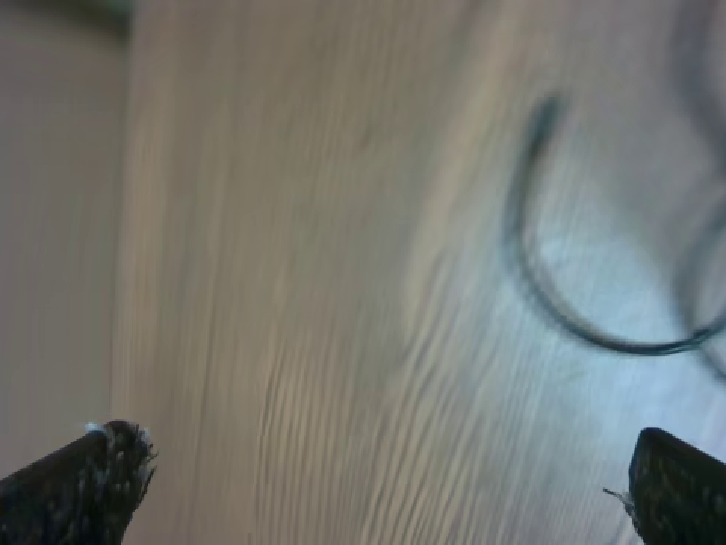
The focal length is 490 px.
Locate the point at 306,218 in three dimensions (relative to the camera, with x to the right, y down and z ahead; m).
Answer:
(-0.044, -0.042, 0.391)

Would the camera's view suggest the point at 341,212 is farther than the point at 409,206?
Yes

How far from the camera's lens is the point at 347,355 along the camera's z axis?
379mm

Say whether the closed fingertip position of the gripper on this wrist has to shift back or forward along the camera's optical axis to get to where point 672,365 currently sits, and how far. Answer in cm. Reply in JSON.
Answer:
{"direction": "forward", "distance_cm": 15.2}

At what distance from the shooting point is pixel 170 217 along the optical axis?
498 mm

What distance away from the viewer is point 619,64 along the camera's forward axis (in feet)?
0.81

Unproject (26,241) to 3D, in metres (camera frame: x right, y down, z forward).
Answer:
(-0.324, -0.030, 0.493)

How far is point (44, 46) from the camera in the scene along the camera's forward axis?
1.503 feet

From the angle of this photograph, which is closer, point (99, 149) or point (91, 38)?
point (91, 38)

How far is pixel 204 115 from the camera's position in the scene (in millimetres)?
452

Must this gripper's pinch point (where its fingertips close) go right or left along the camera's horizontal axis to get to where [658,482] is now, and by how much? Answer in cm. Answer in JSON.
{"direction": "right", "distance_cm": 4.5}

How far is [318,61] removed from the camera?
14.50 inches

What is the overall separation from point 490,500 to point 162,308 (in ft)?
1.22

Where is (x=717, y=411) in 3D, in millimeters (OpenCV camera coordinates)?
(180, 70, 236)

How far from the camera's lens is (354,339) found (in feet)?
1.23

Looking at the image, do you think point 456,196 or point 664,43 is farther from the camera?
point 456,196

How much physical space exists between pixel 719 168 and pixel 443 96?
0.16 meters

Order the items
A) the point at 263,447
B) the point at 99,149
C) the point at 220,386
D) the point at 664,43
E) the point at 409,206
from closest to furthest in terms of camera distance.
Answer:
the point at 664,43, the point at 409,206, the point at 263,447, the point at 220,386, the point at 99,149

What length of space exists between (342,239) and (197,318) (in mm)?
198

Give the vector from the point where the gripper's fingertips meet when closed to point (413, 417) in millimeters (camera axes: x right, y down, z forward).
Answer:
(30, 68, 253)

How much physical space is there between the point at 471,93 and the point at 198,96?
27.1cm

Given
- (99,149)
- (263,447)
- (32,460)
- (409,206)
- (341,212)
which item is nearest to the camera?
(409,206)

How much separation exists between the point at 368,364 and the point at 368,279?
6.4 centimetres

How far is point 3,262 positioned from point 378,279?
1.227 ft

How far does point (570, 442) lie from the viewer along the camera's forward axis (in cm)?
28.3

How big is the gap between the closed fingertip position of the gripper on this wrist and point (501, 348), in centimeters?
22.4

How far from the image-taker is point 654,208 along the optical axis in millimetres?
245
